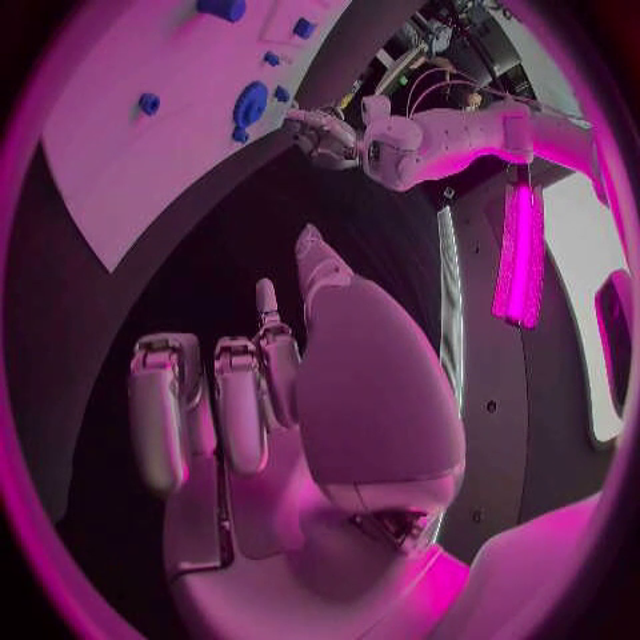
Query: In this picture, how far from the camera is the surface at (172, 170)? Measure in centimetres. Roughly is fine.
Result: 15 centimetres
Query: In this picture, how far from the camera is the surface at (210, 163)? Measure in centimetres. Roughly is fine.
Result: 21 centimetres
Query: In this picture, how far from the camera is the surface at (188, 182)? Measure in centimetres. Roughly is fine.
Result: 20 centimetres
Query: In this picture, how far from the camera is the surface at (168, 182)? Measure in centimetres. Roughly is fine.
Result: 16 centimetres
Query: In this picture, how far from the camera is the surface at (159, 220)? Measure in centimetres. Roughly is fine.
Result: 19 centimetres
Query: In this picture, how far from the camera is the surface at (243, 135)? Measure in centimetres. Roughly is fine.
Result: 21 centimetres
